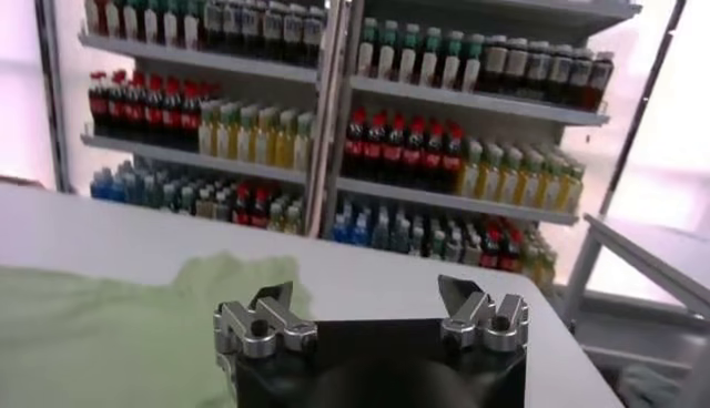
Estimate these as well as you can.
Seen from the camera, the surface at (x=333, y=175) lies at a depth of 1.31 m.
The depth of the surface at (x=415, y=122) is 1.35 m.
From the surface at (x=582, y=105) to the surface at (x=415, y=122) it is 0.56 m.
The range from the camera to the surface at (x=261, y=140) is 1.33 m.
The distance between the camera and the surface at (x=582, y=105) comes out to 1.23 m.
